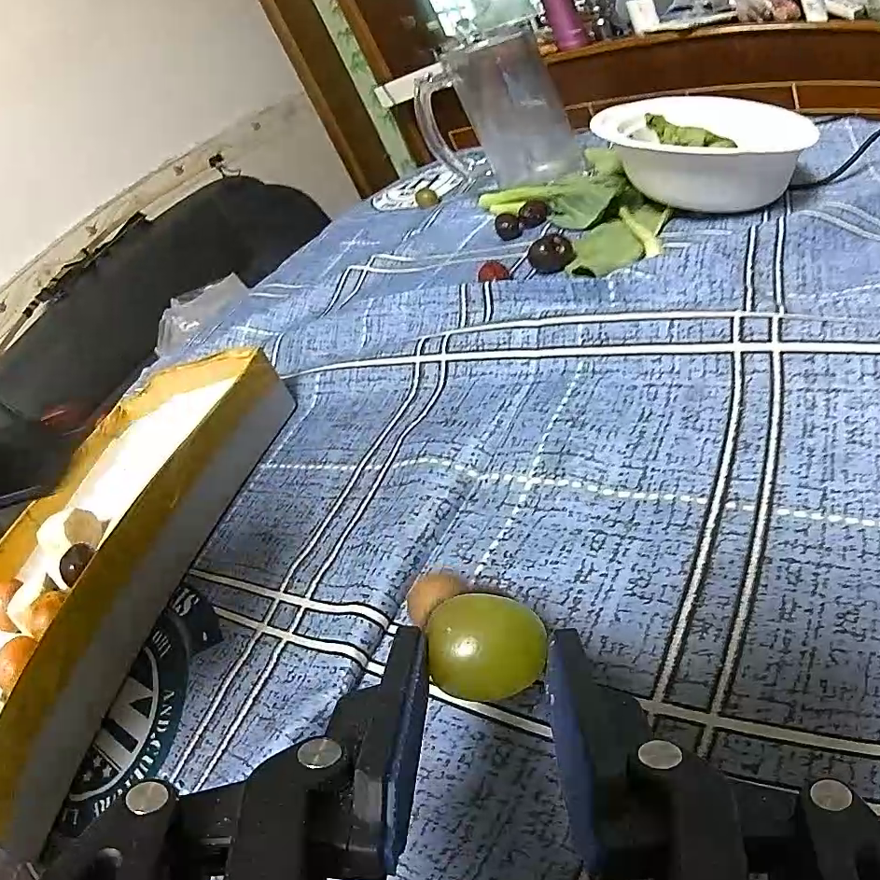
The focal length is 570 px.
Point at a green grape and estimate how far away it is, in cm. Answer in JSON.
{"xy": [488, 646], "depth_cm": 11.4}
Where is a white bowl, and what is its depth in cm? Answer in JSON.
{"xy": [704, 168], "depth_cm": 27.0}
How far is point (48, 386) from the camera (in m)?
0.886
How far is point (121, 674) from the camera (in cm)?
20.8
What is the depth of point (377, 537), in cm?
21.2
